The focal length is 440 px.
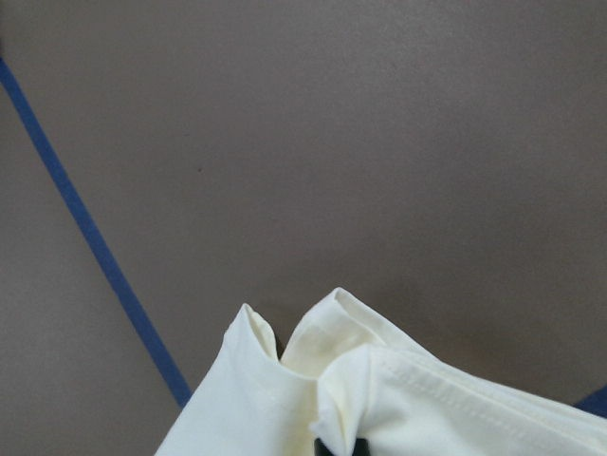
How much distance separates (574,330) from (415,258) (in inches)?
2.58

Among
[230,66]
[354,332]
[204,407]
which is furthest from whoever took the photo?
[230,66]

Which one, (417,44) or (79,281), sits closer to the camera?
(417,44)

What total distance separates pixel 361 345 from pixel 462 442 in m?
0.05

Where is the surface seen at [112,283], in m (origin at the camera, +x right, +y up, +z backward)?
(-0.106, -0.031, -0.242)

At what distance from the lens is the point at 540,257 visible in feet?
0.58

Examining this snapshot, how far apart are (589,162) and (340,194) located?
4.01 inches

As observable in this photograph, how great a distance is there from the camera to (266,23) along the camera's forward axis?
0.23 m

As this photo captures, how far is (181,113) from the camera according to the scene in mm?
237

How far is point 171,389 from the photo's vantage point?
0.22 meters

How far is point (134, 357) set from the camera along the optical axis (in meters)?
0.23

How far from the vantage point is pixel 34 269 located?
0.26 meters

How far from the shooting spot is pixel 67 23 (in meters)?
0.27

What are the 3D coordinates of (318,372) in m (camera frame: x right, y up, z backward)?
(0.006, -0.062, -0.187)

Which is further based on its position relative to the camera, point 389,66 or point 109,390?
point 109,390

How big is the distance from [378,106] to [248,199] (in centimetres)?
7.7

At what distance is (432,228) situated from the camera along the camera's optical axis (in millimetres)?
190

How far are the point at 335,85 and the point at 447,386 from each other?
0.14 m

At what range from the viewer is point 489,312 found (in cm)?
18.0

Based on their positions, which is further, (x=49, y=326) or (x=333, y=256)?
(x=49, y=326)

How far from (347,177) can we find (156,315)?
0.12 metres

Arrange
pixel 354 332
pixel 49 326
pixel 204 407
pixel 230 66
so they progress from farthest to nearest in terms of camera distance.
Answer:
1. pixel 49 326
2. pixel 230 66
3. pixel 204 407
4. pixel 354 332

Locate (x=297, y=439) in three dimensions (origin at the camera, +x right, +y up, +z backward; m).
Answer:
(-0.003, -0.081, -0.166)
